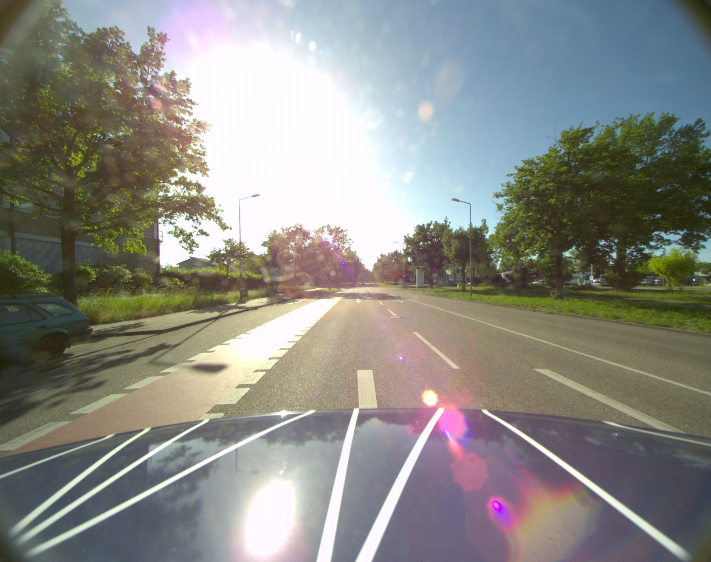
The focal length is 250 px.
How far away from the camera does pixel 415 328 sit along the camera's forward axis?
861cm

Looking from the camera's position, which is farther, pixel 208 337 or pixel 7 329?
pixel 208 337

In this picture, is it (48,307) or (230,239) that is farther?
(230,239)

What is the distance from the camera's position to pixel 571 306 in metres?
13.1

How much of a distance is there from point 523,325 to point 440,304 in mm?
8067

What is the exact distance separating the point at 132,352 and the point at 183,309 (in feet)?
26.5

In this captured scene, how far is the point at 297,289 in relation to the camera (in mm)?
37883

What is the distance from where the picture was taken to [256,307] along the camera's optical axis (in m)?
16.3

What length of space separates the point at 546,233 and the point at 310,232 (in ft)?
121

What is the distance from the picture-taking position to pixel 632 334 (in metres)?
7.94

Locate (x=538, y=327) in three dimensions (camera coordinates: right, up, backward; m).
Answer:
(6.60, -1.58, -9.07)

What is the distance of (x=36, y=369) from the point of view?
537 centimetres

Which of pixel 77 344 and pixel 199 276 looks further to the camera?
pixel 199 276

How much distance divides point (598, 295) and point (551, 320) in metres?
13.5

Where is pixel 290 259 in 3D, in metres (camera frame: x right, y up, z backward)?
(-11.20, 4.08, -42.17)

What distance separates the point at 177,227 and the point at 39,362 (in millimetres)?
11553

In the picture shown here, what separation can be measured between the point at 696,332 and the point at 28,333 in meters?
17.2

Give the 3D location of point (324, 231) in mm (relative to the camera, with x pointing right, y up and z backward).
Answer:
(-5211, 8336, -39580)

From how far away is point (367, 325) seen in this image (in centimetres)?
945

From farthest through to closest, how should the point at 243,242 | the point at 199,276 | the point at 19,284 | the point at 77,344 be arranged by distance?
the point at 199,276
the point at 243,242
the point at 19,284
the point at 77,344

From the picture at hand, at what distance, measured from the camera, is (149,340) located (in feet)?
26.1

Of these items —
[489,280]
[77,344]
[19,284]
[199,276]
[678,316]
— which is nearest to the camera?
[77,344]

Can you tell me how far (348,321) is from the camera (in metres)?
10.4
